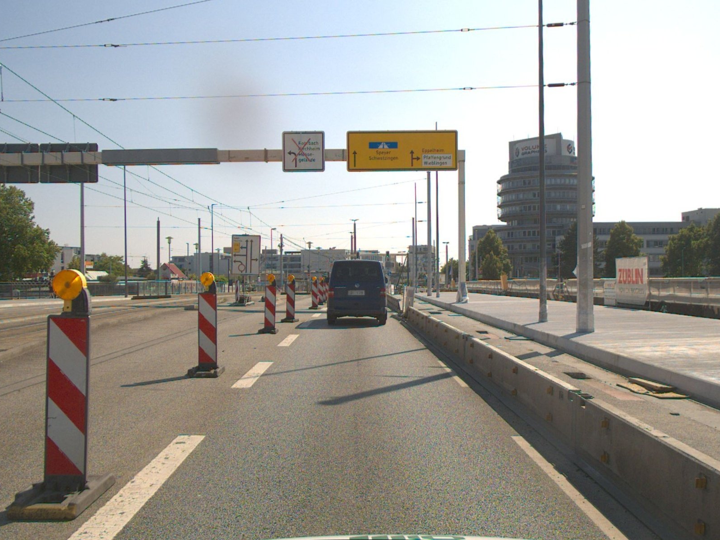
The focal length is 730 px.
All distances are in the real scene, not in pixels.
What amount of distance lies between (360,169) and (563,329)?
856 inches

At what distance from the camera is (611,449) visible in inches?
213

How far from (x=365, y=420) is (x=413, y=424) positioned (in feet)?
1.95

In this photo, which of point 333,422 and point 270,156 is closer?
point 333,422

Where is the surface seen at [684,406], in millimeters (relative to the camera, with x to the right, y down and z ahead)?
(3990, 1596, 8889)

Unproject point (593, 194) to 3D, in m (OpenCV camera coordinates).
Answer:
(5.50, -1.70, 17.02)

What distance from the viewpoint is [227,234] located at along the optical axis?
38114mm

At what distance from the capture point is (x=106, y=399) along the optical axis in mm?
8715

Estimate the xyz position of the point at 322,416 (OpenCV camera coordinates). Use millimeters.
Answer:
(-398, 1496, 7787)

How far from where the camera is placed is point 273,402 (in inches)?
339

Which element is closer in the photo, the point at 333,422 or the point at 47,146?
the point at 333,422

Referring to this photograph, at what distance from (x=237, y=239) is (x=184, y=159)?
496cm

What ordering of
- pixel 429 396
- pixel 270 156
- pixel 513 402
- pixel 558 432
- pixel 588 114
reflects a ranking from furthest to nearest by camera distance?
pixel 270 156, pixel 588 114, pixel 429 396, pixel 513 402, pixel 558 432

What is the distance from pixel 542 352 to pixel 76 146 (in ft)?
104

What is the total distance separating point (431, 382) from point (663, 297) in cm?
1825

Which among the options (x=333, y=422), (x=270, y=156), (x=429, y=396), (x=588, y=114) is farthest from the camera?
(x=270, y=156)

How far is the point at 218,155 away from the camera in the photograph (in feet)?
126

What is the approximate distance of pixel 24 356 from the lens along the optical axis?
13.0 metres

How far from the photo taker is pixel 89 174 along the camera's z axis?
128ft

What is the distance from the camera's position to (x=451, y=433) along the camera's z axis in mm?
6954

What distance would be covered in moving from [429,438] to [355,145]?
106 ft

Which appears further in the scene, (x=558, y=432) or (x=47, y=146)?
(x=47, y=146)

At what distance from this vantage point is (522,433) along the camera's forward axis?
7135 mm
